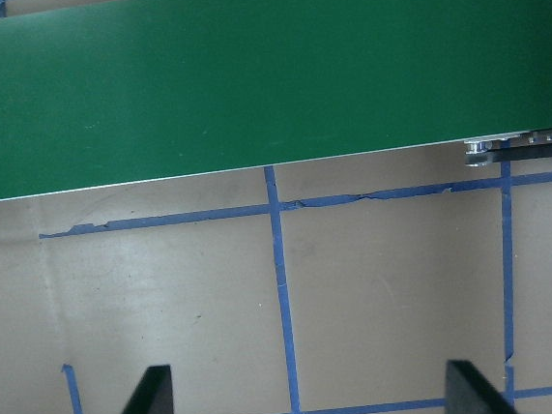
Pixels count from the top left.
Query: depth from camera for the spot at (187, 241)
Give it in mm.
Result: Approx. 472 mm
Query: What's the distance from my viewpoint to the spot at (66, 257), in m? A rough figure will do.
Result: Approx. 0.47 m
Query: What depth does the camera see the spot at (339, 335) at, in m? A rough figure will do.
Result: Approx. 0.49 m
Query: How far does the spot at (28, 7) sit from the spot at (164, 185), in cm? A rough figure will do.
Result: Approx. 21 cm
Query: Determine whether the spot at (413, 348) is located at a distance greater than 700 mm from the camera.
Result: No
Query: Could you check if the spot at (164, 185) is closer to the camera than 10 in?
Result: No
